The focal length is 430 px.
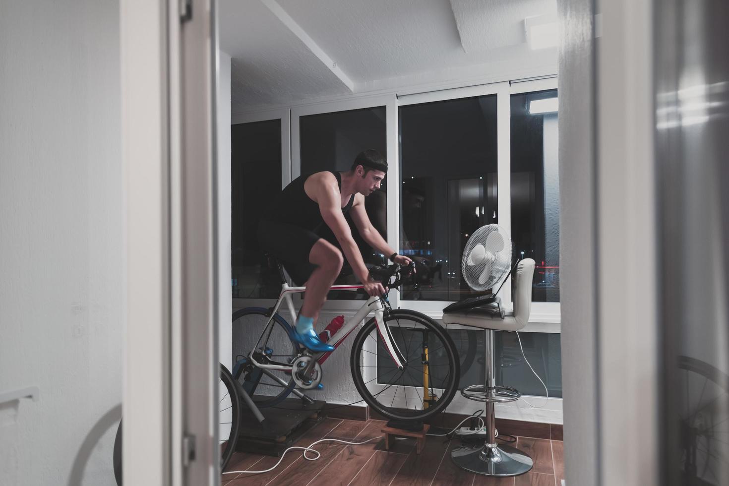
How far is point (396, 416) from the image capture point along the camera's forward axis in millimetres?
2752

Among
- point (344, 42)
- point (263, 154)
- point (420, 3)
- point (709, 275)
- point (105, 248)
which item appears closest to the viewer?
point (709, 275)

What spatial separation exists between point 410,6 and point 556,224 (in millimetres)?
1583

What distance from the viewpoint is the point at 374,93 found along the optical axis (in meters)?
3.19

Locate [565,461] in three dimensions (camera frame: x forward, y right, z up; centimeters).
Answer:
(147, 68, -74)

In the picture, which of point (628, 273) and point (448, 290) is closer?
point (628, 273)

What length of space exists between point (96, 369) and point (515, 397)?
2138mm

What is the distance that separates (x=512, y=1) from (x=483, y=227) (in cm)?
119

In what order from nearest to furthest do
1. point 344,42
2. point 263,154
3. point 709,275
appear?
point 709,275 < point 344,42 < point 263,154

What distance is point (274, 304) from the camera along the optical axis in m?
3.24

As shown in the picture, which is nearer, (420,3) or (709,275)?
(709,275)

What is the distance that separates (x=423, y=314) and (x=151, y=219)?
6.99 feet

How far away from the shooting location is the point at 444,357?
302 centimetres

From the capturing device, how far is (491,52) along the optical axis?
2.81m

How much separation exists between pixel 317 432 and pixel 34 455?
205 cm

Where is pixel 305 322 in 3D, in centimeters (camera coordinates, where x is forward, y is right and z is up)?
(303, -41, -55)

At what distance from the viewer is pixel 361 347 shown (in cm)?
300

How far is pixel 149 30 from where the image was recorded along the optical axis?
0.91m

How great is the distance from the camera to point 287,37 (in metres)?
2.40

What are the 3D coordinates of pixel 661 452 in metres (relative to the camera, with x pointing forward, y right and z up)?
(0.56, 0.39, -0.27)

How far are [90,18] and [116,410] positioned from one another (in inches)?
36.5

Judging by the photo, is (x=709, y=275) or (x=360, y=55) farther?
(x=360, y=55)

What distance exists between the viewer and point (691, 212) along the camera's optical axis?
21.2 inches
